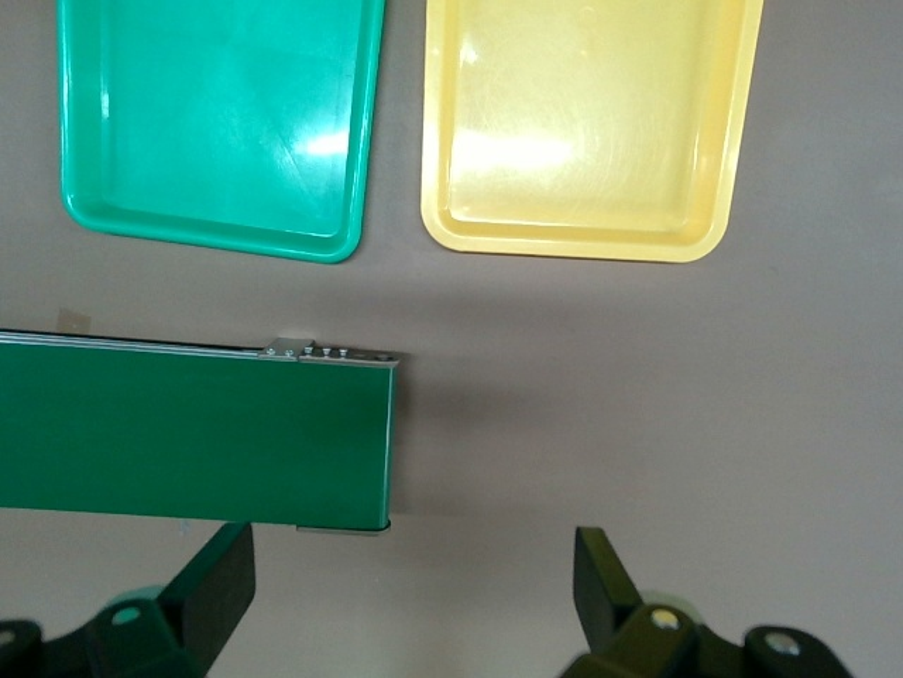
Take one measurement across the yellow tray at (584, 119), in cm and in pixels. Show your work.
Physical span: about 26.2 cm
Edge pixels: (425, 122), (741, 131)
Span in pixels = sqrt((741 - 425)^2 + (131 - 122)^2) = 316 px
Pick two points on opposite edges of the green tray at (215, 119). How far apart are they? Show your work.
Physical span: about 25.4 cm
Edge pixels: (61, 131), (370, 131)
Span in pixels = 370 - 61 = 309 px
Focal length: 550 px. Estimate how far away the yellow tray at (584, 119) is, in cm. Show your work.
Distance from the camera = focal length * physical span / span in pixels = 550 * 26.2 / 316 = 45.6 cm
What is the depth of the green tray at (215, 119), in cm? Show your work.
Distance from the camera = focal length * physical span / span in pixels = 550 * 25.4 / 309 = 45.2 cm
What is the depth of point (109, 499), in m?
0.470
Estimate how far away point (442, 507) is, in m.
0.555
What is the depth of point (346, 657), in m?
0.595
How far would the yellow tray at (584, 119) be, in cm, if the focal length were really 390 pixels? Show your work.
Distance from the camera = focal length * physical span / span in pixels = 390 * 26.2 / 316 = 32.3 cm
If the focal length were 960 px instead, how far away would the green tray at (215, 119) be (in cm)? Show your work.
Distance from the camera = focal length * physical span / span in pixels = 960 * 25.4 / 309 = 78.9 cm
